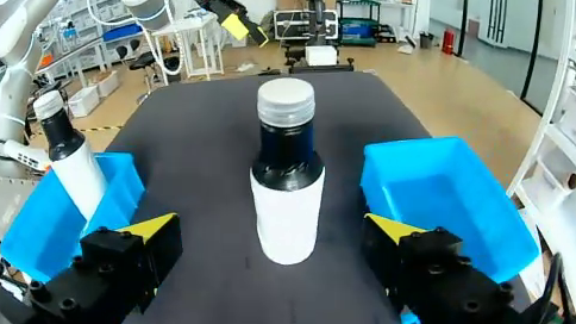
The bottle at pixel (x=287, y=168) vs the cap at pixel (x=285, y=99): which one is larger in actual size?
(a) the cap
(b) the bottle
b
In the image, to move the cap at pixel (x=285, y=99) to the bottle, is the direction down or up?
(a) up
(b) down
b
